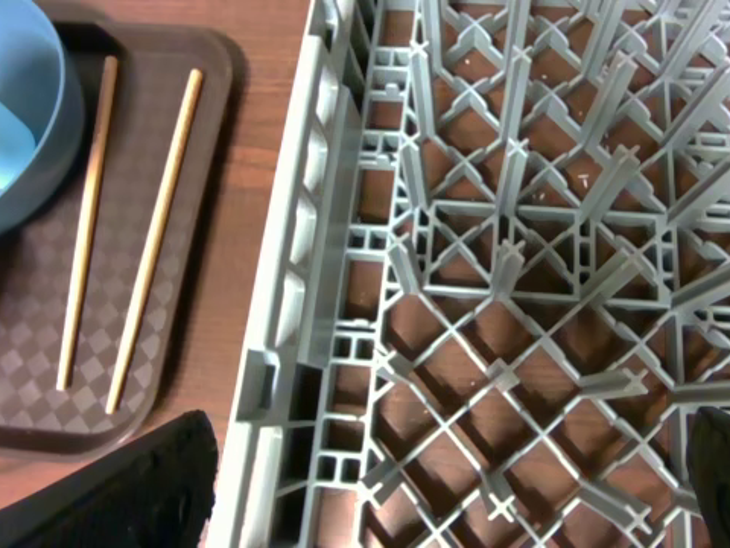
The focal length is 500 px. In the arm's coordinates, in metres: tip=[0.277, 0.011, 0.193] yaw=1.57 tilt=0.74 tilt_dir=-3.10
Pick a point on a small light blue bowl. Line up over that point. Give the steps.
Small light blue bowl: pixel (14, 61)
Where the gripper would land: (455, 439)
Error right in the picture ≈ -0.319 m
Error up in the picture ≈ 0.254 m
Picture right, in the arm's axes = (cos(yaw), sin(yaw)) = (cos(1.57), sin(1.57)) = (0.001, 1.000)
Picture up, in the arm's axes = (-sin(yaw), cos(yaw)) = (-1.000, 0.001)
Move = error right · picture right + error up · picture up = -0.319 · (0.001, 1.000) + 0.254 · (-1.000, 0.001) = (-0.254, -0.319) m
Goal = tip + move = (0.277, 0.011) + (-0.254, -0.319) = (0.023, -0.308) m
Distance to move = √((-0.254)² + (-0.319)²) = 0.408 m
Lined up before the move (within 0.02 m)? 0.408 ≥ 0.02, so no
